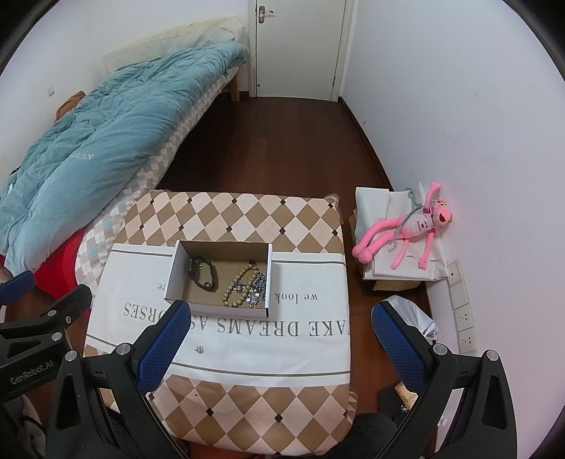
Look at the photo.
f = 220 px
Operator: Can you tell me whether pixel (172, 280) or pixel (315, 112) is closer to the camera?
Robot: pixel (172, 280)
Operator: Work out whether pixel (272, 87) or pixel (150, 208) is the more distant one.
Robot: pixel (272, 87)
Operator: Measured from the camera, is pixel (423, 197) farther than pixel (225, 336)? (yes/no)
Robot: yes
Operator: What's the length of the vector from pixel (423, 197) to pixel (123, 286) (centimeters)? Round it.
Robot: 108 centimetres
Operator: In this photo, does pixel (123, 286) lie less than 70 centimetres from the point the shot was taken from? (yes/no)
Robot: yes
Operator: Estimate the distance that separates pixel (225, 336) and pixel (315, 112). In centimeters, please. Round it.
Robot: 202 centimetres
